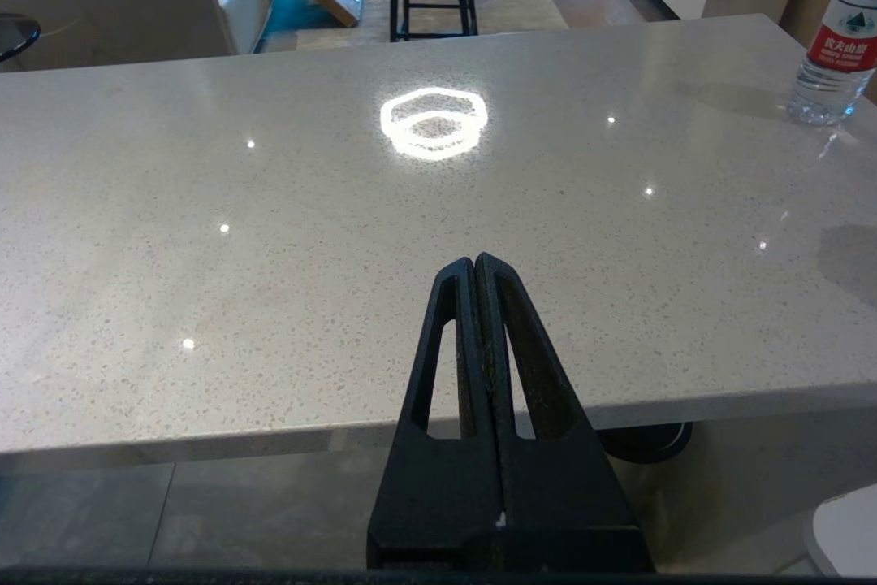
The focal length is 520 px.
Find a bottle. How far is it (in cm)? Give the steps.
Pixel: (822, 86)
Endpoints: (815, 37), (874, 70)
Apparent size = √((874 − 815)² + (70 − 37)²) = 68 px
True size ≈ 6.4 cm
Depth = focal length × true size ÷ apparent size = 520 × 6.4 ÷ 68 = 48.9 cm
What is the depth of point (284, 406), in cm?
35.6
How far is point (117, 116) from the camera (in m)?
0.63
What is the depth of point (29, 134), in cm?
60.9
